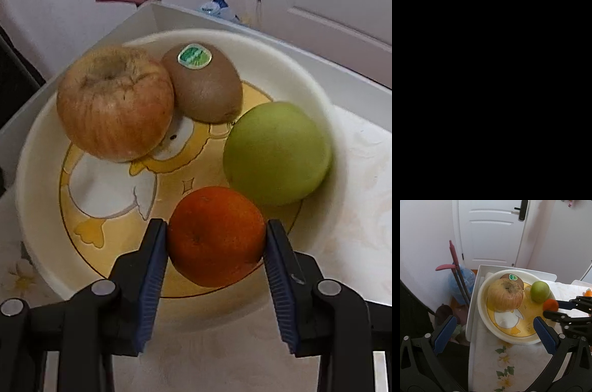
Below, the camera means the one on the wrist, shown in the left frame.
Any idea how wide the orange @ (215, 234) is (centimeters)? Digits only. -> 3.6
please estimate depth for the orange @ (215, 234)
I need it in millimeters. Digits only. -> 107
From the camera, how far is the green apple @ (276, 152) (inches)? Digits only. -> 5.6
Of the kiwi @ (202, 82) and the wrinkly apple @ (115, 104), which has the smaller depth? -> wrinkly apple
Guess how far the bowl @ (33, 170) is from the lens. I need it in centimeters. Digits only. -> 17.9
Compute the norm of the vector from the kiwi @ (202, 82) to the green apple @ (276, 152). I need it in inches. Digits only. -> 2.7
